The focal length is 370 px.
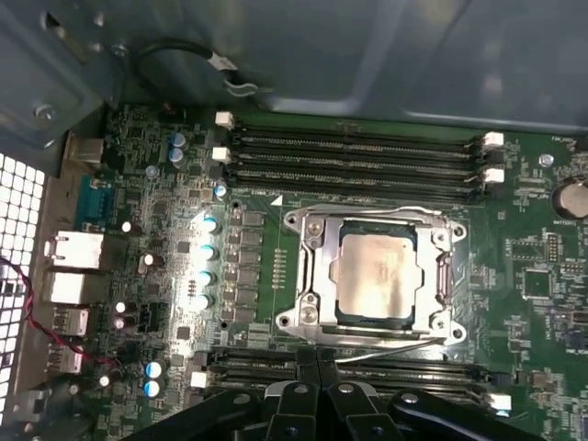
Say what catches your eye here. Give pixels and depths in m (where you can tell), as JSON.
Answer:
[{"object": "cpu cover", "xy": [310, 266], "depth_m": 0.196}, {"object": "thin wire locking lever", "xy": [383, 353]}]

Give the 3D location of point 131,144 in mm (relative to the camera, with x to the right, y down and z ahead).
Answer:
(-93, -46, 211)

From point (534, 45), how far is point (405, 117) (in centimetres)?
7.4

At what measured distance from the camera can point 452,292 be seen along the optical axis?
20.0cm

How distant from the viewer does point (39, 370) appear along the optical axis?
172 mm

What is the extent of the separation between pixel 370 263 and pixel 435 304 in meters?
0.041

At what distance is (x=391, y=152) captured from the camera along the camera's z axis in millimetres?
209

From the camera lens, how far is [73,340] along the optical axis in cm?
18.1

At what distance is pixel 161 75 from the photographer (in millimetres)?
184

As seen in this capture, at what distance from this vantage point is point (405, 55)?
15.7 cm

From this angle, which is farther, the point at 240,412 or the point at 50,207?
the point at 50,207

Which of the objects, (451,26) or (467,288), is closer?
(451,26)

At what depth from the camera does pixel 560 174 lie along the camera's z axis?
211mm

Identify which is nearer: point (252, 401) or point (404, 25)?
point (252, 401)

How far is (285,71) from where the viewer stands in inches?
7.09

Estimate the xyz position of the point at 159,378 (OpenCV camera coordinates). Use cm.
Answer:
(-6.8, 8.0, 18.7)

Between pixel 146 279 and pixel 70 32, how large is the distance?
4.75 inches

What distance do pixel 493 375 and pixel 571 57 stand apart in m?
0.147
